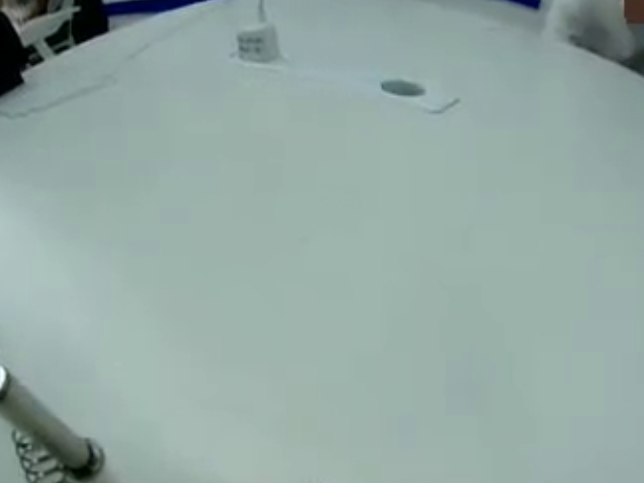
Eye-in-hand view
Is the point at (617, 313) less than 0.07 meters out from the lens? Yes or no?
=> no
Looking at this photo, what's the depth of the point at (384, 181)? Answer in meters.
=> 0.244
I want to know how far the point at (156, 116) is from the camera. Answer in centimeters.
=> 33.0
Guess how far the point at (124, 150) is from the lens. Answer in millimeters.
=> 288
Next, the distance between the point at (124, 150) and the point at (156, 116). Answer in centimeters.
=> 5.7
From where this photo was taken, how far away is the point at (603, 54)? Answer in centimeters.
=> 81.5
